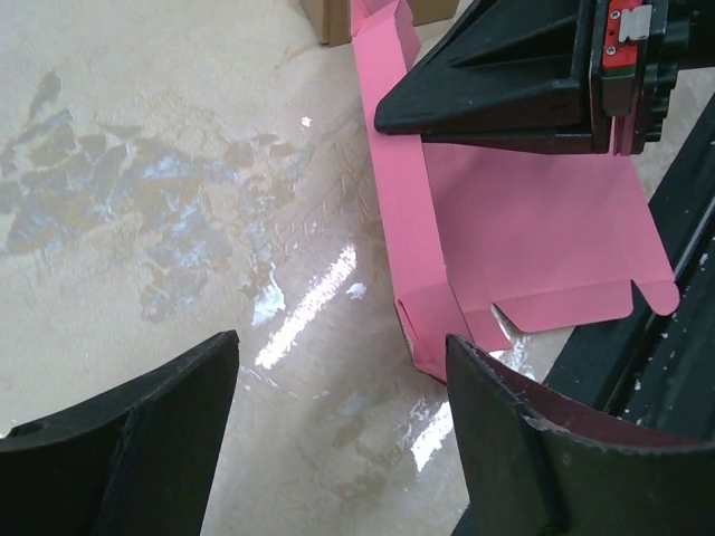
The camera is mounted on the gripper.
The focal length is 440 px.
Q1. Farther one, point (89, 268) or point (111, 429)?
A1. Point (89, 268)

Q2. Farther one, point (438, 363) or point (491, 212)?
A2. Point (491, 212)

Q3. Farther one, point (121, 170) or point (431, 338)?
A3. Point (121, 170)

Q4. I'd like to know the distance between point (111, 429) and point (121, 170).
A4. Approximately 22 cm

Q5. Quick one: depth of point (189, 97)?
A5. Approximately 26 cm

